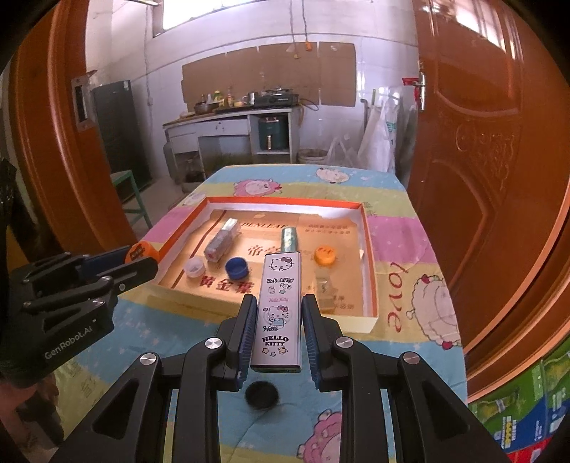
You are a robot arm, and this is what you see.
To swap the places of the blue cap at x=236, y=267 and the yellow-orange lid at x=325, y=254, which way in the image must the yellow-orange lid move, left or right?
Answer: left
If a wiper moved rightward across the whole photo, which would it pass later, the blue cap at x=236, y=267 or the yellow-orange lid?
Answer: the yellow-orange lid
